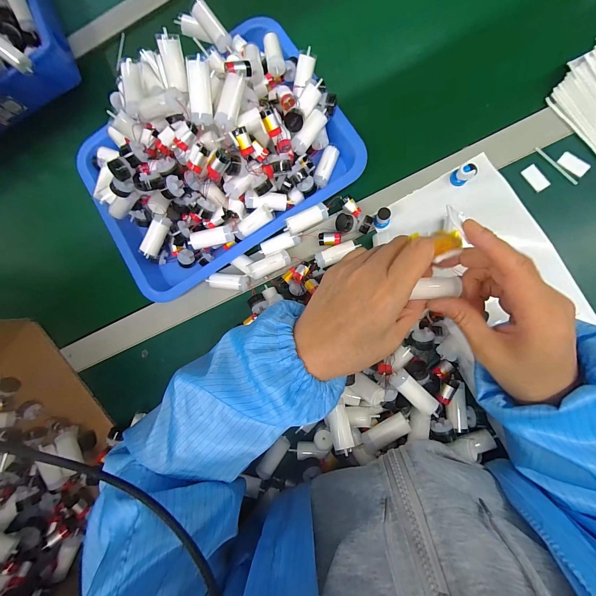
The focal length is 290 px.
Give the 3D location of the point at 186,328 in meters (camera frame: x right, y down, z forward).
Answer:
(-0.152, 0.041, 0.387)

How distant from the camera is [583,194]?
0.316 meters

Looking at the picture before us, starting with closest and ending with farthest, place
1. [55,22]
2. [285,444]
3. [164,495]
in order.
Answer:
[164,495] < [285,444] < [55,22]

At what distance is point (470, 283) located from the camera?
0.240 m

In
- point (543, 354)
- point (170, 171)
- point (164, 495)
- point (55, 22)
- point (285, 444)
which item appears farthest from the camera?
point (55, 22)

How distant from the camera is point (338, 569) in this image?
0.199 meters

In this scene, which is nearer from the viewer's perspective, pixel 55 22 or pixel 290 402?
pixel 290 402

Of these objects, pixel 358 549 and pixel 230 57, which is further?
pixel 230 57

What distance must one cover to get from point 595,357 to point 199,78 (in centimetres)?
39.3

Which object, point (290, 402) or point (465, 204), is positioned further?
point (465, 204)

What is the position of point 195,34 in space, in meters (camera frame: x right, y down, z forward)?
(-0.131, -0.337, 0.364)

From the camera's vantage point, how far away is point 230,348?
0.820 ft

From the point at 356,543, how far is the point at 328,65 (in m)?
0.539

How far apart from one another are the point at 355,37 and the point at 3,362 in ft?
2.241

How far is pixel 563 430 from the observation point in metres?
0.213

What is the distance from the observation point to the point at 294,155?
337 millimetres

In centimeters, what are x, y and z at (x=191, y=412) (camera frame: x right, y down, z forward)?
(-9.0, 9.7, 24.2)

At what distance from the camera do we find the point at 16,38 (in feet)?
1.263

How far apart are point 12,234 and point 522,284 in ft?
3.055

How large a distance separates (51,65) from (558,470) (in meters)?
0.723

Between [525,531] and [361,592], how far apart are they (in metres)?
0.122

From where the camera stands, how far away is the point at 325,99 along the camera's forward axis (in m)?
0.330

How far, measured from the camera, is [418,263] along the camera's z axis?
0.639 ft
